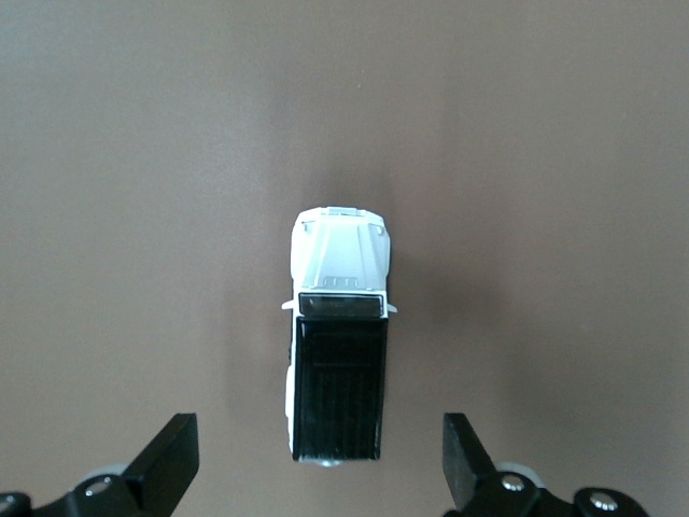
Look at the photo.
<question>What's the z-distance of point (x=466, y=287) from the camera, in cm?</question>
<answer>About 24.5 cm.</answer>
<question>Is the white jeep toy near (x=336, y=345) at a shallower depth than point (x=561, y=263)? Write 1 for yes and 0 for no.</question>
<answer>1</answer>
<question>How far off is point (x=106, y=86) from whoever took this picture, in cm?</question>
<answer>About 21.8 cm.</answer>
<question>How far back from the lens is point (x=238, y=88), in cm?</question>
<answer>About 22.4 cm.</answer>
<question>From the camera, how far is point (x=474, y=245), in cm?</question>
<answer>About 24.3 cm.</answer>
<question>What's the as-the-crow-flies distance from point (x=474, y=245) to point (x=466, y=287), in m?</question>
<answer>About 0.025 m.</answer>
